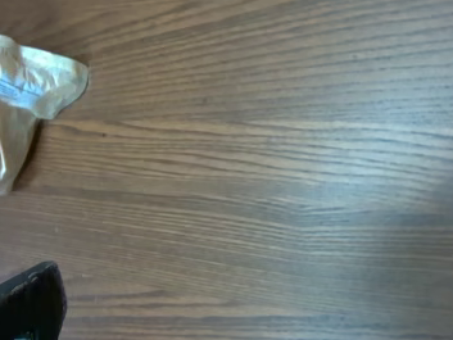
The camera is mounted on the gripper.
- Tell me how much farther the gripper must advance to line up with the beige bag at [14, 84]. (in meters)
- 0.332 m
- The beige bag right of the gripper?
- Nope
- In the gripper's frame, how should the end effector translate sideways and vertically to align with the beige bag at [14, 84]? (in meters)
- 0.257 m to the left; 0.059 m down
